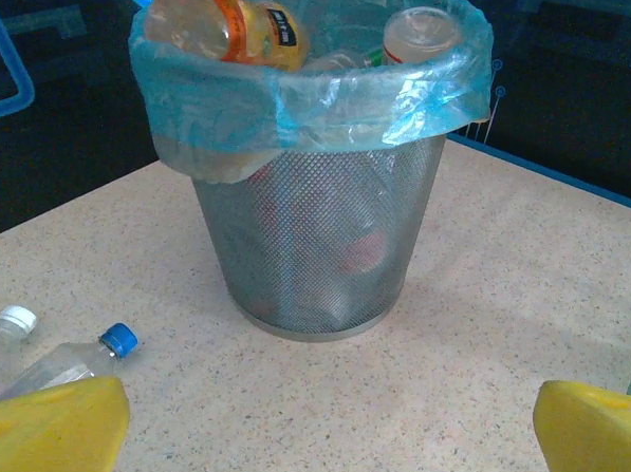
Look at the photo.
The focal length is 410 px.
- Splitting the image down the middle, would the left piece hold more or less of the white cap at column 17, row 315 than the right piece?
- More.
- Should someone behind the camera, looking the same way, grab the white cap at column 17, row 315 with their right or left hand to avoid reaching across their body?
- Left.
